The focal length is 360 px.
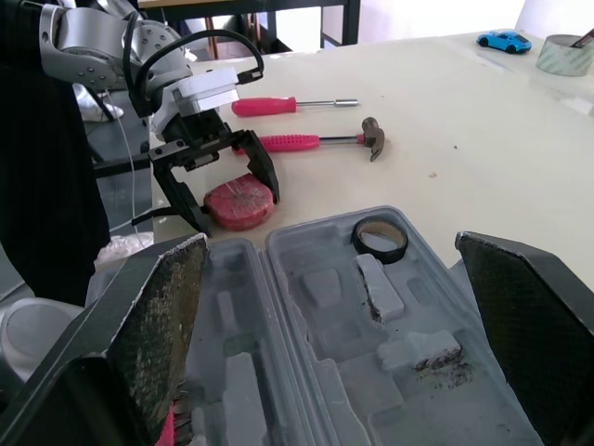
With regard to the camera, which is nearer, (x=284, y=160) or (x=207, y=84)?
(x=207, y=84)

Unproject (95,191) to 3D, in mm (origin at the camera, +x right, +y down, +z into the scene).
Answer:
(-471, -70, 841)

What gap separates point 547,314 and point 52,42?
37.5cm

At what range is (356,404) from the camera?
0.20 m

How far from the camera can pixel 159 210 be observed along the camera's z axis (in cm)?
32.4

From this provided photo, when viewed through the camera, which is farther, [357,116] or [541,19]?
[541,19]

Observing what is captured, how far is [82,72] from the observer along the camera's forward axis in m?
0.31

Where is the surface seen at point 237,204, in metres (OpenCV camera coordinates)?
(-0.053, -0.015, 0.320)

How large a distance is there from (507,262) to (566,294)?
15 millimetres

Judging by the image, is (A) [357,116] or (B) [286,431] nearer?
(B) [286,431]

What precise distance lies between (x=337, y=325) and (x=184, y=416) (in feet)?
0.34

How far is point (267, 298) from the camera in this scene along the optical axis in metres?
0.24

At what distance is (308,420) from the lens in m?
0.19

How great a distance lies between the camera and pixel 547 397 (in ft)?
0.21

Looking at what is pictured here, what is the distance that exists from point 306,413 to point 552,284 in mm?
158

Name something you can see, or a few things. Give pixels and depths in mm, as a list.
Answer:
- tape measure (241, 198): 326 mm

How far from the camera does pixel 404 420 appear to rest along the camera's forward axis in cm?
19.4

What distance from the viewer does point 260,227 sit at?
1.049 feet
